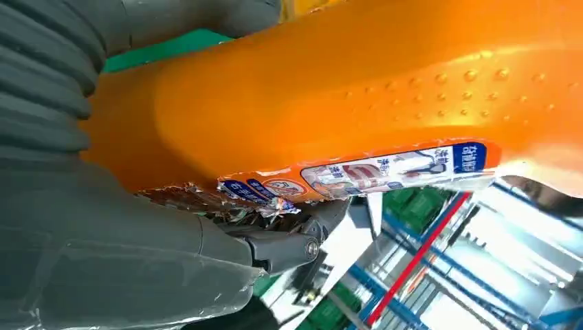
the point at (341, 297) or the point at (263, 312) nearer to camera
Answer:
point at (263, 312)
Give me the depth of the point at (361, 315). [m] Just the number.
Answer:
2.48
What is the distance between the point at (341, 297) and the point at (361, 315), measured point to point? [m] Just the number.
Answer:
0.21
